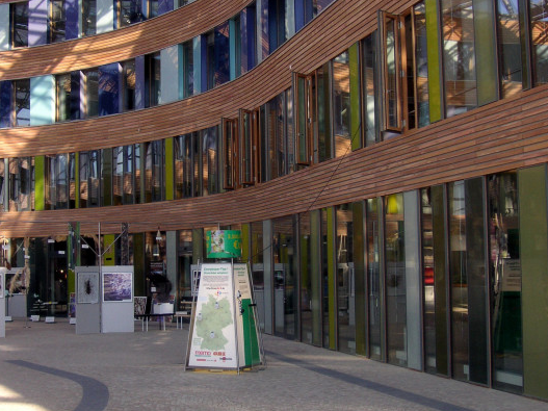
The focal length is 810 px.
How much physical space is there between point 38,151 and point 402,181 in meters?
21.9

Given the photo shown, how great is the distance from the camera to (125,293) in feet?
83.0

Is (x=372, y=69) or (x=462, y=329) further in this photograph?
(x=372, y=69)

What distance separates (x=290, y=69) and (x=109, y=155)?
13.1 m

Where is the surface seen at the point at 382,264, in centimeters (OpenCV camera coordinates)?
(214, 117, 1629)

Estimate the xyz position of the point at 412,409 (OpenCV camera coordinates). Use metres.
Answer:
(1.83, 2.71, 10.96)

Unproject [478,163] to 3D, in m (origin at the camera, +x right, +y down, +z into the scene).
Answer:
(3.22, -0.66, 13.05)

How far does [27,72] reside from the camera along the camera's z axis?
34.0 m

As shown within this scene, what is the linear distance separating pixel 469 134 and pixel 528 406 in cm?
440

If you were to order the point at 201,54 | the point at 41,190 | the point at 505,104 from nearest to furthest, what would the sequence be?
the point at 505,104, the point at 201,54, the point at 41,190

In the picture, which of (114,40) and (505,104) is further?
(114,40)

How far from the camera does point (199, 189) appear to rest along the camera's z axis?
2859cm

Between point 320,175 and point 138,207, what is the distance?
43.6 ft

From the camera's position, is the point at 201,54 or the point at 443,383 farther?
the point at 201,54

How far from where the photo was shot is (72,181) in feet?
109

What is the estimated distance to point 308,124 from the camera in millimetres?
20045

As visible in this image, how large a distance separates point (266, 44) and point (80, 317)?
33.0 feet

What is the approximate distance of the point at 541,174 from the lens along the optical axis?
11618mm

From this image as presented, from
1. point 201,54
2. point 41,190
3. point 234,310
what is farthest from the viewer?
point 41,190

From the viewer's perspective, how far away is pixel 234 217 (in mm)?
26097

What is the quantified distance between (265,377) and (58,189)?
21522mm

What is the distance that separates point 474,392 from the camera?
486 inches

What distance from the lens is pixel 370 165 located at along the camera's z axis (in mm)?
16798
